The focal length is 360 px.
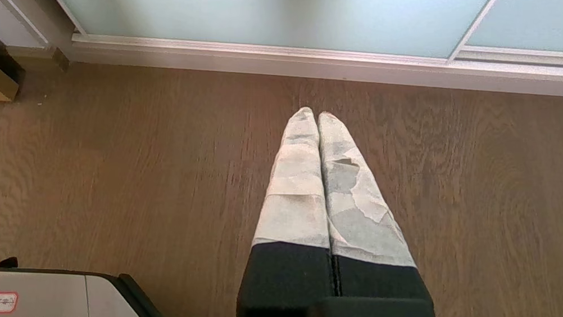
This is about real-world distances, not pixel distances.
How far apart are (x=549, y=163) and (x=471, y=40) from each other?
13.28 inches

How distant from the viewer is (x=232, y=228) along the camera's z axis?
2.371 feet

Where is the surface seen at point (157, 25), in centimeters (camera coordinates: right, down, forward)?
(-26.1, -28.0, 74.0)

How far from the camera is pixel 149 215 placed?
0.73m

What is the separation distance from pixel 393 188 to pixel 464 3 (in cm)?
37.9

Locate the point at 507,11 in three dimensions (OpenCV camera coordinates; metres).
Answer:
(0.409, -0.266, 0.633)

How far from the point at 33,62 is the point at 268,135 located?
0.57 m

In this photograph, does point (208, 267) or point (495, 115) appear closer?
point (208, 267)

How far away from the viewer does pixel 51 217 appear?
28.29 inches

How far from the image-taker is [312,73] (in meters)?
0.84

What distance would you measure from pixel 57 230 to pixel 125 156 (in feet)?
0.62

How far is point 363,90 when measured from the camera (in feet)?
2.75

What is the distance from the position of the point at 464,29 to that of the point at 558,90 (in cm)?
34.1

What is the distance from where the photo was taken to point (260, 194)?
75.0cm

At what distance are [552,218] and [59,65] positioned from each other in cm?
114.2

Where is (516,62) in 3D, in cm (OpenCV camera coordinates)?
(51.3, -20.9, 77.0)

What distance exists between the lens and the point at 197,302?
2.217ft

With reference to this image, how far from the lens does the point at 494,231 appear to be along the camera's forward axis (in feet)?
2.44

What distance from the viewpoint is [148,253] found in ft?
2.30
